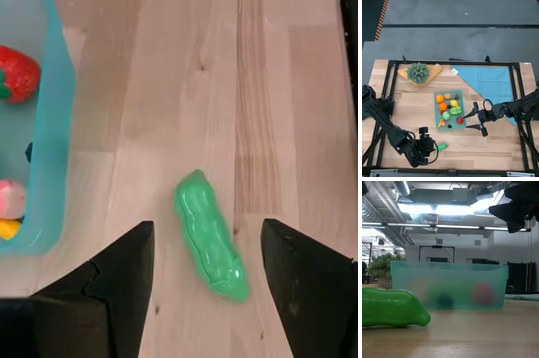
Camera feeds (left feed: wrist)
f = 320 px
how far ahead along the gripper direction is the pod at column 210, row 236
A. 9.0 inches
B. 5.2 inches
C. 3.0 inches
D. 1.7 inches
C.
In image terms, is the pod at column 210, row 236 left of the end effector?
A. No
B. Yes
A.
